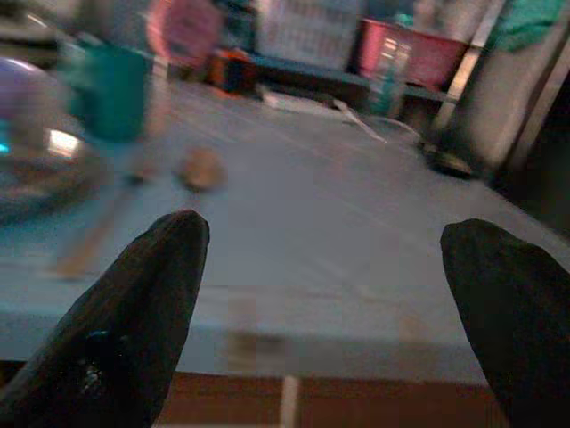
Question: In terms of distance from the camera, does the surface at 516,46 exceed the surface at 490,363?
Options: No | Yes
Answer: Yes

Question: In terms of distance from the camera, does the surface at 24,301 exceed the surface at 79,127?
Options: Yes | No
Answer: No

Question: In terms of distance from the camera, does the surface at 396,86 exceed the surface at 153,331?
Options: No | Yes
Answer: Yes

